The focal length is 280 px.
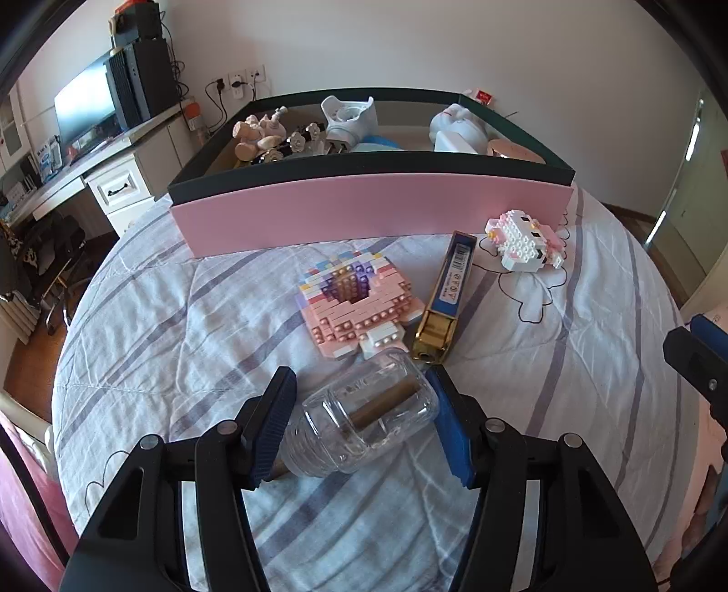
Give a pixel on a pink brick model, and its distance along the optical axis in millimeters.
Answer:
(358,302), 119 millimeters

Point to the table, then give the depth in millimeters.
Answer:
[182,328], 134 millimeters

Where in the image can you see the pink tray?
(373, 210)

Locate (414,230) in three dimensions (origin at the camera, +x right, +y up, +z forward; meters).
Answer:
(0.036, 0.044, 0.174)

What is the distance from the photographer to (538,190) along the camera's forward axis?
14.9 centimetres

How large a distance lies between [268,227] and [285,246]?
0.018 metres

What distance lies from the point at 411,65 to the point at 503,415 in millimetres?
1359

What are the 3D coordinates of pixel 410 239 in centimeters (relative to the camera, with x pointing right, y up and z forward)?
(3.3, 3.8, 17.4)

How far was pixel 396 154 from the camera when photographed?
0.135 metres

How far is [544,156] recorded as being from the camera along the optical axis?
0.543ft

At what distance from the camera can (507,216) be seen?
156 millimetres

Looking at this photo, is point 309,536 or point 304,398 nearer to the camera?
point 309,536

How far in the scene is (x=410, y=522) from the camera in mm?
78

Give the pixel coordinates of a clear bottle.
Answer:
(364,426)

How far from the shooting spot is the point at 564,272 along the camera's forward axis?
0.500 ft

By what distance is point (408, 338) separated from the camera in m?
0.124

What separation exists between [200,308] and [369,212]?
4.46 inches

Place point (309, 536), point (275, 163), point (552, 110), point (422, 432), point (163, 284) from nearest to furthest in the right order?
point (309, 536), point (422, 432), point (275, 163), point (163, 284), point (552, 110)

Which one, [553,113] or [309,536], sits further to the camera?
[553,113]

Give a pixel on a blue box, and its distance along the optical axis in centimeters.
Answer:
[449, 296], 12.5 centimeters

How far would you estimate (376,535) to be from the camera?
0.248 feet

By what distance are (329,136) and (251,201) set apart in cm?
13.8
